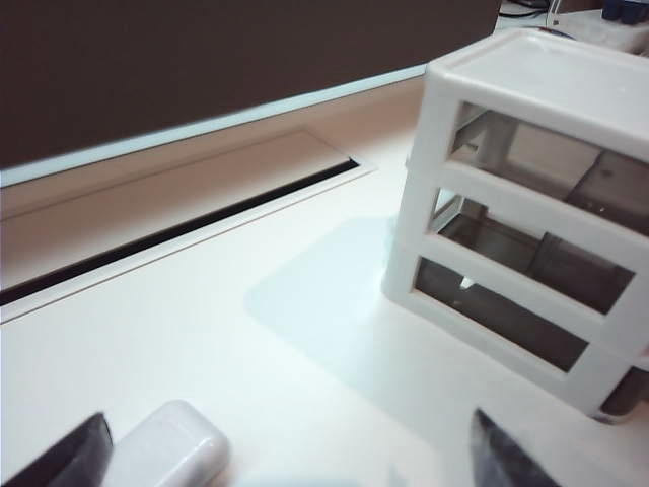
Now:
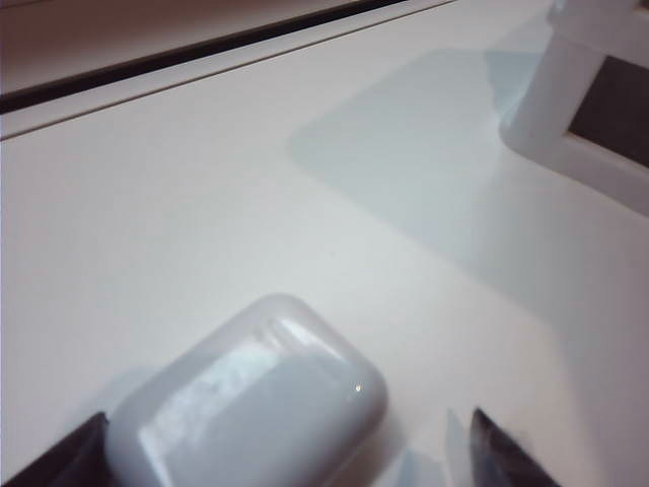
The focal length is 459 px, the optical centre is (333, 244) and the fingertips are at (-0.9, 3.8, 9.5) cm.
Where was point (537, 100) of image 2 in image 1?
[393, 271]
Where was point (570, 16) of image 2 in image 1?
[399, 233]
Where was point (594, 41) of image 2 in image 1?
[411, 247]
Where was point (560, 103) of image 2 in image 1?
[403, 276]
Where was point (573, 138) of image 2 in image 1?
[417, 294]
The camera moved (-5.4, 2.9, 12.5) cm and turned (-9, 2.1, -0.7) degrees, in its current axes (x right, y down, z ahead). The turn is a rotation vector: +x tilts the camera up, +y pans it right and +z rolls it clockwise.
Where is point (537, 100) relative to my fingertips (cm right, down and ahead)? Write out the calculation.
Match in image 1: (393, 271)
Lens distortion: small
Corrected for the turn = (393, 271) rotated by (9, -2.1, 0.7) degrees = (376, 199)
Shift in x = 376 - 537 = -161 px
Pixels from centre = 376 - 333 = 43 px
Depth = (focal length * move right - pixels from centre * move ahead) / shift = (459 * (-5.4) - 43 * 12.5) / (-161) = (-2478.6 - 537.5) / (-161) = -3016.1 / (-161) = 18.7 cm
Right of the camera = (x - centre x) * depth / focal length = (537 - 333) * 18.7 / 459 = 8.3 cm
Down from the camera = (y - centre y) * depth / focal length = (100 - 244) * 18.7 / 459 = -5.9 cm
From the fingertips = (right, down, depth) - fingertips = (8.3, -5.9, 18.7) - (-0.9, 3.8, 9.5) = (9.2, -9.7, 9.2) cm
Between the fingers? no
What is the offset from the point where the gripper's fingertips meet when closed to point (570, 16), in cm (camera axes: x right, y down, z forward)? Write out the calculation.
Match in image 1: (399, 233)
Lens distortion: small
Corrected for the turn = (399, 233) rotated by (9, -2.1, 0.7) degrees = (383, 161)
Shift in x = 383 - 570 = -187 px
Pixels from centre = 383 - 333 = 50 px
Depth = (focal length * move right - pixels from centre * move ahead) / shift = (459 * (-5.4) - 50 * 12.5) / (-187) = (-2478.6 - 625) / (-187) = -3103.6 / (-187) = 16.6 cm
Right of the camera = (x - centre x) * depth / focal length = (570 - 333) * 16.6 / 459 = 8.6 cm
Down from the camera = (y - centre y) * depth / focal length = (16 - 244) * 16.6 / 459 = -8.2 cm
From the fingertips = (right, down, depth) - fingertips = (8.6, -8.2, 16.6) - (-0.9, 3.8, 9.5) = (9.5, -12.0, 7.1) cm
Between the fingers? no
